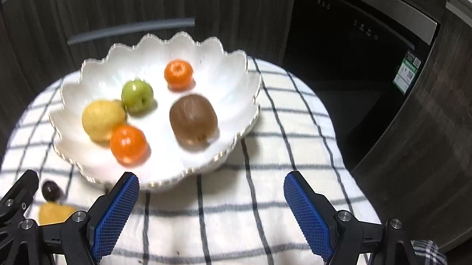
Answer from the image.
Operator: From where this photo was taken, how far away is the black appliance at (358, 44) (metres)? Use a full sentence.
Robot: Relative to the camera, the black appliance at (358, 44) sits at a depth of 0.41 metres.
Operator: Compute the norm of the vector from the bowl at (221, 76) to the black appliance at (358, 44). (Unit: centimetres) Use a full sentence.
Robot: A string stretched from the bowl at (221, 76) to the black appliance at (358, 44) would measure 40 centimetres.
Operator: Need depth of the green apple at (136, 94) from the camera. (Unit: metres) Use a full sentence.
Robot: In this image, the depth of the green apple at (136, 94) is roughly 0.27 metres.
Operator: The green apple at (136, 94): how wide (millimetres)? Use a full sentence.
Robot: In reality, the green apple at (136, 94) is 47 millimetres wide.
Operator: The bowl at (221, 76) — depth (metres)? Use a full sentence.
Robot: The range from the camera to the bowl at (221, 76) is 0.32 metres.
